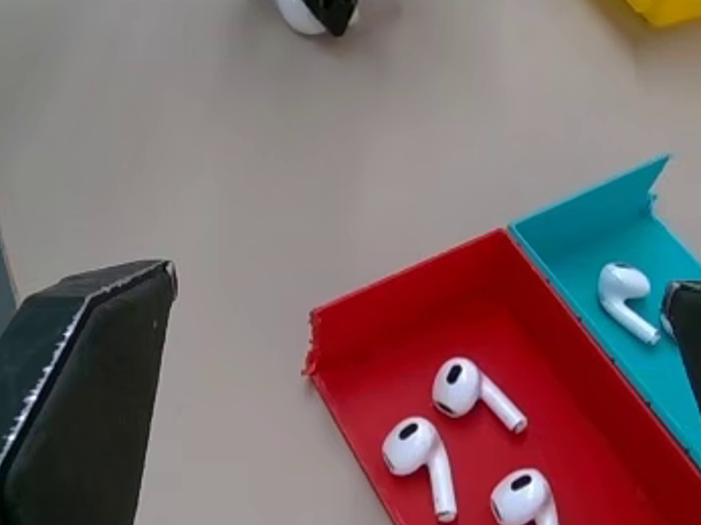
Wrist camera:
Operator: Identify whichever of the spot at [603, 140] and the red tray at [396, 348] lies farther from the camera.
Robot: The spot at [603, 140] is further.
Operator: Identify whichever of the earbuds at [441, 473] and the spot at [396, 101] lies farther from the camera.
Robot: The spot at [396, 101] is further.
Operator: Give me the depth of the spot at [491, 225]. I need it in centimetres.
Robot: 29.7 cm.
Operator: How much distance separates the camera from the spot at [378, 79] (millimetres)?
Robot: Maybe 343 mm.
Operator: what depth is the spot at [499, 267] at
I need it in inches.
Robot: Somewhere near 10.5 in.
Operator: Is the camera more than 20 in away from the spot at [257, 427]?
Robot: no
